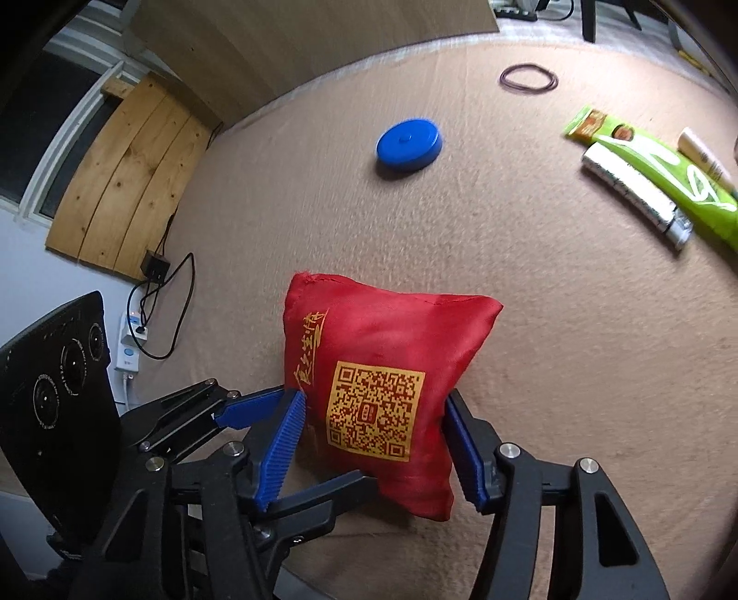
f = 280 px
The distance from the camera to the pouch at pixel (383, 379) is 10.2 cm.
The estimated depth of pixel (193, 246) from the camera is 34.8 cm.
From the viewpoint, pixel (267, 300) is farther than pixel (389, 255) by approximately 5.0 cm.
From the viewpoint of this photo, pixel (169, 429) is 11.2 cm away.
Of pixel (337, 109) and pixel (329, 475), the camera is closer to pixel (329, 475).
